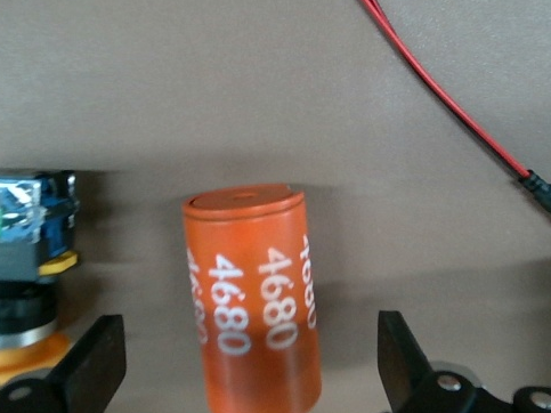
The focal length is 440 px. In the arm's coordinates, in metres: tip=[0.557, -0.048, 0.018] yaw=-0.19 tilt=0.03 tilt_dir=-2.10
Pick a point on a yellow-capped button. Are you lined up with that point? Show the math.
Yellow-capped button: at (8, 243)
Where the gripper would land: (253, 323)
Error right in the image: about -0.090 m
Error up in the image: about 0.032 m
Image right, in the arm's axes = (cos(yaw), sin(yaw)) = (cos(-0.19), sin(-0.19)) = (0.982, -0.189)
Image up, in the arm's axes = (-sin(yaw), cos(yaw)) = (0.189, 0.982)
Move = error right * image right + error up * image up = -0.090 * (0.982, -0.189) + 0.032 * (0.189, 0.982) = (-0.082, 0.048) m
New position = tip + move = (0.557, -0.048) + (-0.082, 0.048) = (0.475, 0.000) m
Distance to move = sqrt((-0.082)^2 + 0.048^2) = 0.095 m
Lined up (within 0.02 m)? 0.095 >= 0.02, so no
